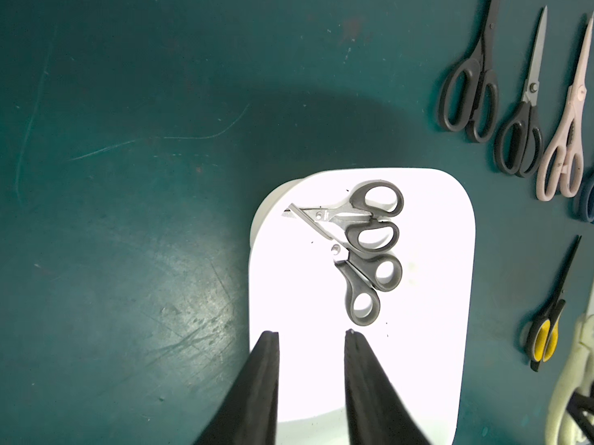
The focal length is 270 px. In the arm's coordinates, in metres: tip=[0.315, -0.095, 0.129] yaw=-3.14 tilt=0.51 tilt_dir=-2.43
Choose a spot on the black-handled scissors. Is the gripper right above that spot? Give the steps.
Black-handled scissors: pixel (476, 70)
Going straight down, the gripper lands at: (251, 245)
Gap right in the picture ≈ 0.205 m
Gap up in the picture ≈ 0.134 m
Picture right, in the arm's axes = (cos(yaw), sin(yaw)) = (cos(-3.14), sin(-3.14)) = (-1.000, -0.002)
Picture up, in the arm's axes = (-sin(yaw), cos(yaw)) = (0.002, -1.000)
Move = gap right × picture right + gap up × picture up = 0.205 × (-1.000, -0.002) + 0.134 × (0.002, -1.000) = (-0.205, -0.134) m
Target = tip + move = (0.315, -0.095) + (-0.205, -0.134) = (0.110, -0.229) m
Distance to move = √((-0.205)² + (-0.134)²) = 0.245 m
Lined up (within 0.02 m)? 0.245 ≥ 0.02, so no
